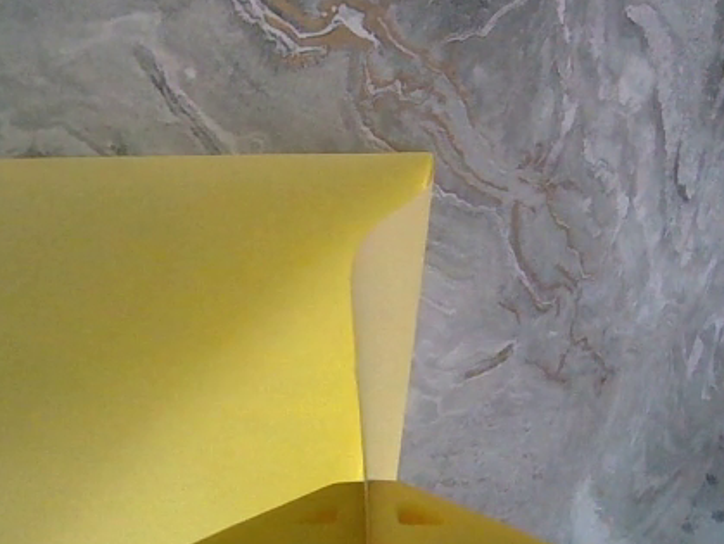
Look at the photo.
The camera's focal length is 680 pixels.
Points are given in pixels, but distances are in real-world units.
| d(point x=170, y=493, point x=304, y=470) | 0.032 m |
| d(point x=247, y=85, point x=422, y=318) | 0.079 m |
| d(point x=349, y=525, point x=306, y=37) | 0.073 m |
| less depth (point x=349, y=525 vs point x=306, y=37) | point x=349, y=525 |
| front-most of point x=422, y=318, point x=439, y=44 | point x=439, y=44 |
